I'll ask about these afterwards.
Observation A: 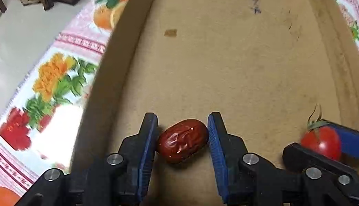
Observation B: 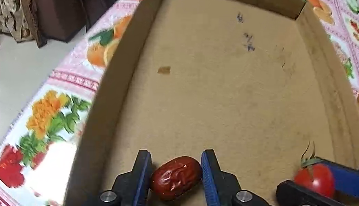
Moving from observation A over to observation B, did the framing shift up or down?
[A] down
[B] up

[B] up

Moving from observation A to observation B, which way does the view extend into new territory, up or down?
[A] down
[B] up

[B] up

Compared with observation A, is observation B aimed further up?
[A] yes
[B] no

[A] yes

